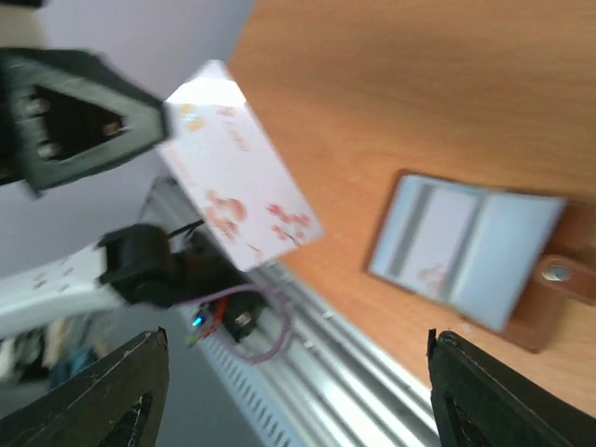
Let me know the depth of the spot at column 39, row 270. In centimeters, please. approximately 39.7 centimeters
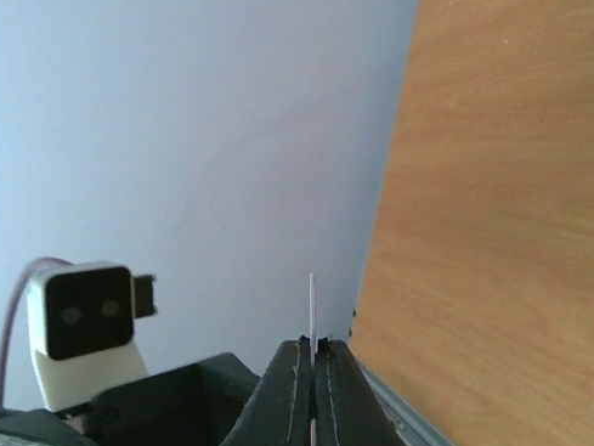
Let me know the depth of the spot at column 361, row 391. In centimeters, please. approximately 7.0 centimeters
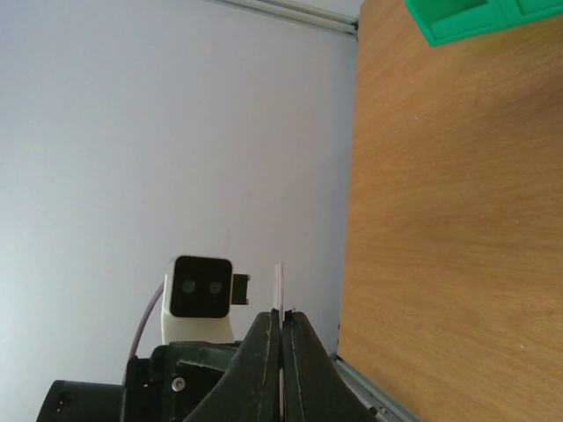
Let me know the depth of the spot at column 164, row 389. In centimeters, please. approximately 19.1 centimeters
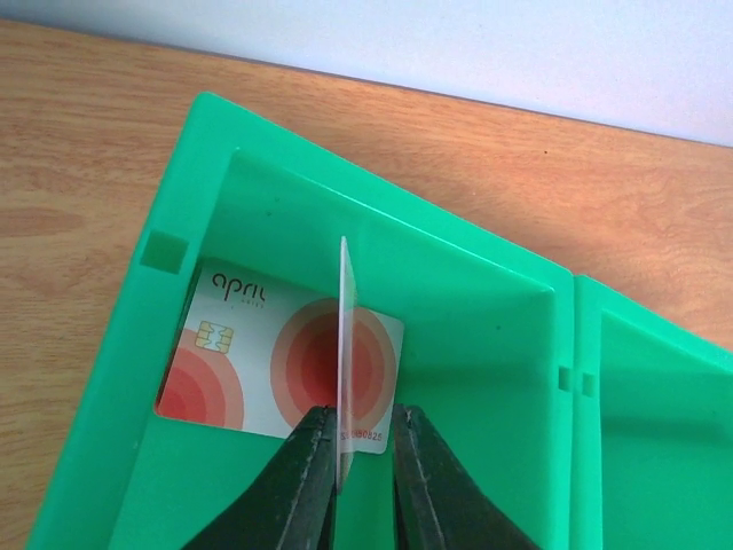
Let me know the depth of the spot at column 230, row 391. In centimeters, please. approximately 15.0 centimeters
